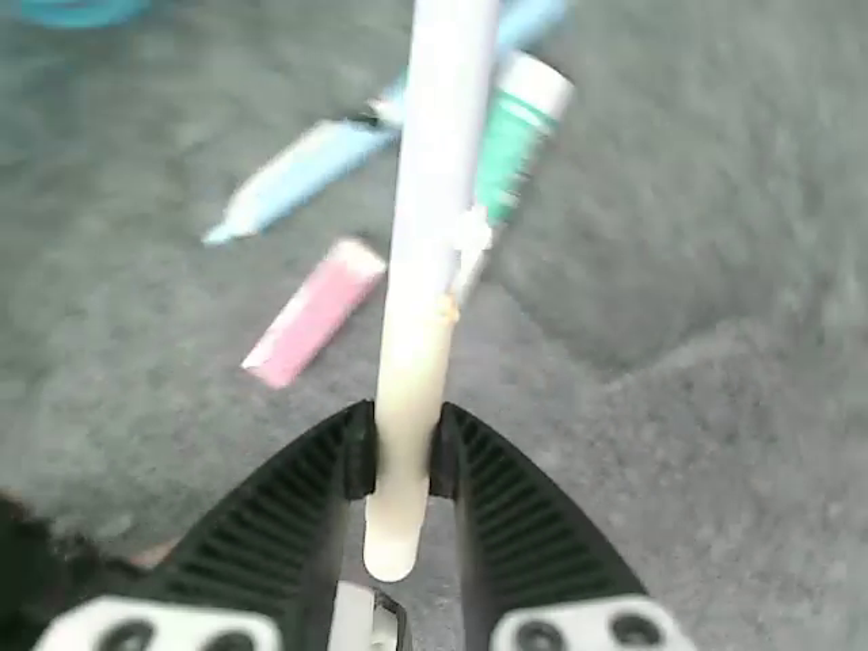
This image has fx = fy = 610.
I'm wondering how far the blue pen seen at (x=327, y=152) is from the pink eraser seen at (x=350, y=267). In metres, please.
0.040
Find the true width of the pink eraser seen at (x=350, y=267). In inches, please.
0.7
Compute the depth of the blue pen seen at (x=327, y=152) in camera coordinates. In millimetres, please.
207
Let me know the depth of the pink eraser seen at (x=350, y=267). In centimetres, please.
20.8
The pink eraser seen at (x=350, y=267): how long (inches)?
2.4
